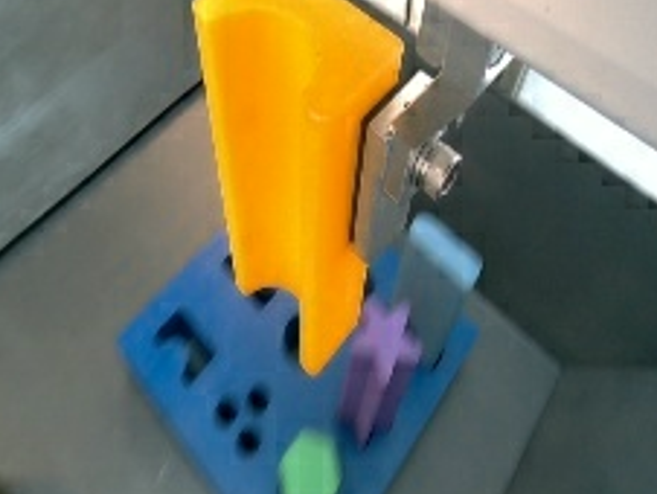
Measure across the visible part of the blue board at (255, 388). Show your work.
Real size ≈ 23.9 cm
Opposite edges: (137, 317), (393, 472)
Apparent size = √((393 - 137)² + (472 - 317)²) = 299 px
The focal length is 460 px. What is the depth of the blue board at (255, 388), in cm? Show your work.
Depth = focal length · real size / apparent size = 460 · 23.9 / 299 = 36.8 cm
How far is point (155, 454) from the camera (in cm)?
40.4
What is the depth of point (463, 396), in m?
0.429
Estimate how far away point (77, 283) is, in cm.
47.7
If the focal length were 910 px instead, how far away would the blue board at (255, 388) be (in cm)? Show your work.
Depth = focal length · real size / apparent size = 910 · 23.9 / 299 = 72.7 cm
